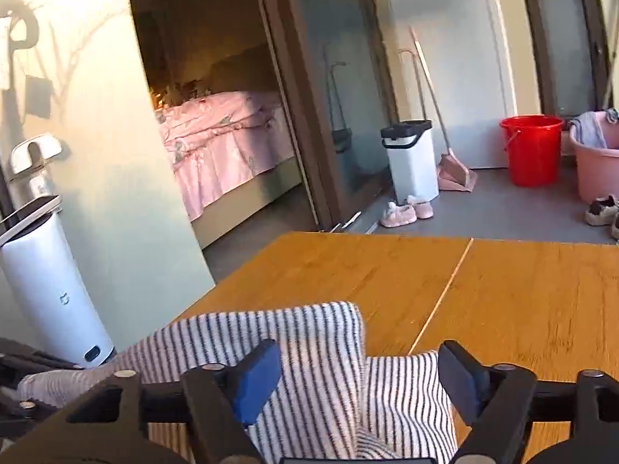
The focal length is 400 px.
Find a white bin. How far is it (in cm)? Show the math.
Location: (407, 142)
Endpoints: (405, 122), (413, 194)
Span in the image = sqrt((413 - 405)^2 + (194 - 122)^2) = 72 px
Physical span ≈ 34.9 cm
Distance from the camera = focal length * physical span / span in the image = 400 * 34.9 / 72 = 193.9 cm
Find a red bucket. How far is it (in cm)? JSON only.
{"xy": [533, 138], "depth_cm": 172.8}
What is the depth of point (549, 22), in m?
1.680
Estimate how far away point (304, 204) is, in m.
2.185
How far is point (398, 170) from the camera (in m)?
1.873
